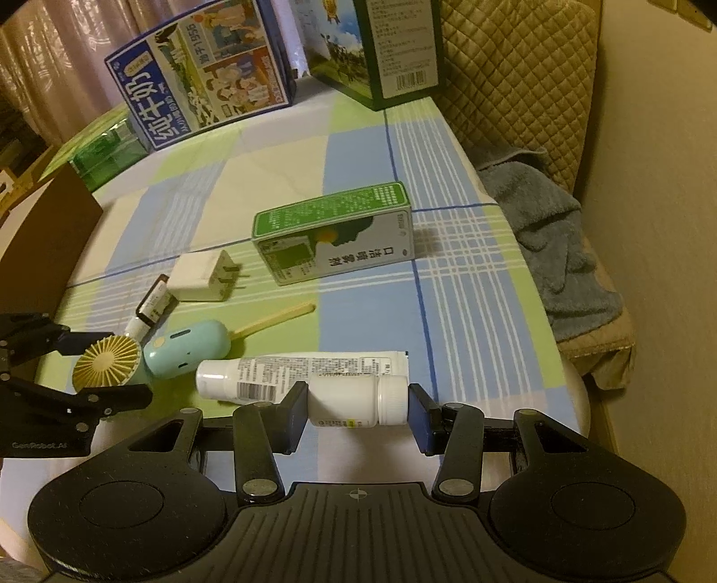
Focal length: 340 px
> With pixel rows counted downward from the top edge, which has the larger row number, the white charger plug or the small white pill bottle @ column 367, row 399?
The small white pill bottle
> Turn the image a quarter turn counterclockwise. Which of the white charger plug or the small white pill bottle @ column 367, row 399 would then be further right?
The small white pill bottle
> To keep the white charger plug in view, which half of the photo should you cover, the left or right?
Right
